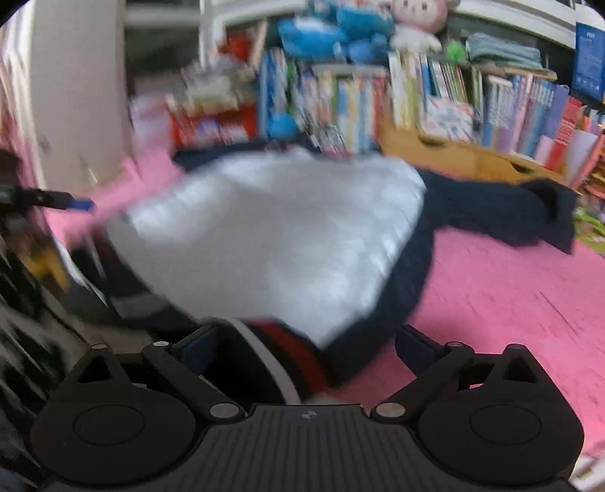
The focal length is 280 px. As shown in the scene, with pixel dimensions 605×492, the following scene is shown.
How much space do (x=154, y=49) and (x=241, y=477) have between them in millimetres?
1120

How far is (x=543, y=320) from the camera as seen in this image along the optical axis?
0.832 ft

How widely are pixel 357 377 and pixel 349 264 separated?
0.431 ft

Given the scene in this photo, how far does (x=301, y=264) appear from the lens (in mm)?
307

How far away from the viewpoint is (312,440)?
0.154ft

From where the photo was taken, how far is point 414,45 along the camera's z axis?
553 millimetres

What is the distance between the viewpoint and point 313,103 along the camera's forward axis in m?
0.709

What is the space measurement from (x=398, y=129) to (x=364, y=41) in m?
0.259

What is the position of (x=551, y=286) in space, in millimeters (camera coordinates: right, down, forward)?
(353, 41, 301)

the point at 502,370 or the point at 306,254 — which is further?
the point at 306,254

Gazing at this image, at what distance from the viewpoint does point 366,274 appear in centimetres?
29.5

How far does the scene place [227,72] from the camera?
0.654 meters

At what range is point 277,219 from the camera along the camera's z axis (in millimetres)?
388

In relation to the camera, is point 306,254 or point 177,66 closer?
point 306,254

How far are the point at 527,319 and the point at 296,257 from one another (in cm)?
28.7

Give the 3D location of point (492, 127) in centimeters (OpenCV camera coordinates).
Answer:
(44.7, -31.6, 53.2)

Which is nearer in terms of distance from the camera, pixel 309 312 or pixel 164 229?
pixel 309 312

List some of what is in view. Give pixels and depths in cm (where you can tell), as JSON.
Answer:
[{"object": "white cabinet", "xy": [76, 94]}, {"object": "crowded bookshelf", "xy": [434, 98], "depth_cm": 55.9}, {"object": "white-and-navy sweater", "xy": [272, 242], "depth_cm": 34.0}, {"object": "pink bedspread", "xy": [510, 287], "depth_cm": 30.0}]
